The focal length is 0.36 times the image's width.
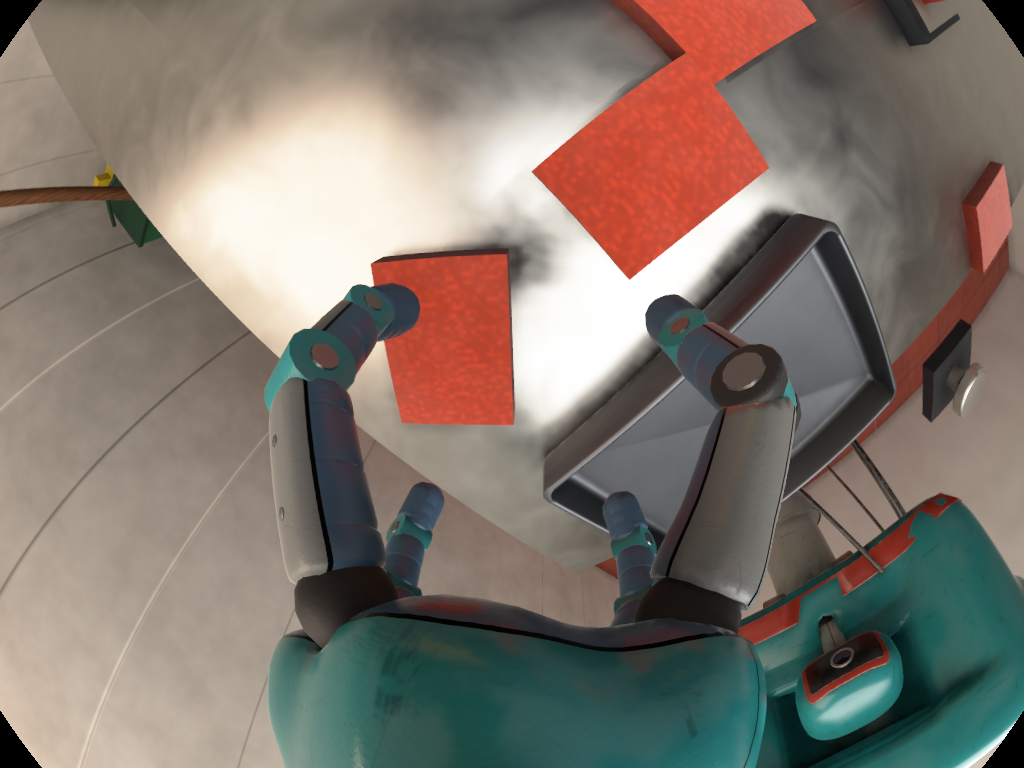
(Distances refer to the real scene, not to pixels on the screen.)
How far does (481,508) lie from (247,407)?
96.3 cm

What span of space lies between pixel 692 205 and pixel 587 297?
75mm

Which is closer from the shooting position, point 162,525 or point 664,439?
point 664,439

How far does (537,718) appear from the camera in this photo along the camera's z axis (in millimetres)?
21

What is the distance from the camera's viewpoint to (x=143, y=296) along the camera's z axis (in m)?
0.70

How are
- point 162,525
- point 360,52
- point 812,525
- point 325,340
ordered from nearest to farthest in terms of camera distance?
1. point 325,340
2. point 360,52
3. point 812,525
4. point 162,525

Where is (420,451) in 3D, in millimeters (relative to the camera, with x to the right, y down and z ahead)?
(-66, 49, 257)

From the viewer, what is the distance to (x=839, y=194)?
0.14 metres

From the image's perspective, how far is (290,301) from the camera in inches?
7.93

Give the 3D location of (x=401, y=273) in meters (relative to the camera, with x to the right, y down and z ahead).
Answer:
(-0.056, -0.056, 0.173)

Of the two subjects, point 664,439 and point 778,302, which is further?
point 664,439

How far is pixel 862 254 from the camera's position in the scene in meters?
0.15

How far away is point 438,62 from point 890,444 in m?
2.25

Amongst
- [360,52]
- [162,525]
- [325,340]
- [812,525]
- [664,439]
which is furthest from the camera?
[162,525]

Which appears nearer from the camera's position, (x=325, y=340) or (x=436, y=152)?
(x=325, y=340)

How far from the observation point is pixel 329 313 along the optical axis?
0.07 m

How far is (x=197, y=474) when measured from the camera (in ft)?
2.14

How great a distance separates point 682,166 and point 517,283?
0.10 m

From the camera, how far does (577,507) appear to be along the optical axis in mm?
236

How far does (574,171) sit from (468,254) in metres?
0.07

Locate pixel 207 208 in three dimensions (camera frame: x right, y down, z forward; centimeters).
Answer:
(-20.6, -11.9, 16.7)

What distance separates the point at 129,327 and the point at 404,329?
1207mm

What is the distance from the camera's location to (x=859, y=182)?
131 millimetres
